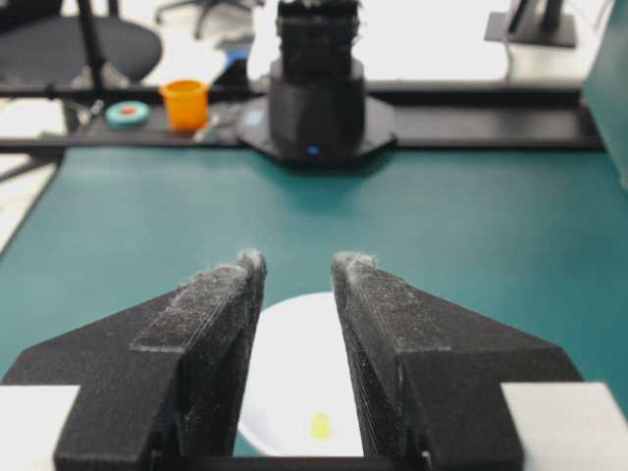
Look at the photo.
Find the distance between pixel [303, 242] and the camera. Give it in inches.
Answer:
25.8 inches.
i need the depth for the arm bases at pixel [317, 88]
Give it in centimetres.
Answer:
72.4 centimetres.
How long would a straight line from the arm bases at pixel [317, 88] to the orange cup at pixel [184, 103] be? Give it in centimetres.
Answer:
20.4 centimetres.
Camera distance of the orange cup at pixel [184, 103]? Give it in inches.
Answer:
32.8 inches.
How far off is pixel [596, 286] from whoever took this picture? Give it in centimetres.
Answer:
60.0 centimetres.
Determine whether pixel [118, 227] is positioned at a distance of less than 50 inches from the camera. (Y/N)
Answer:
Y.
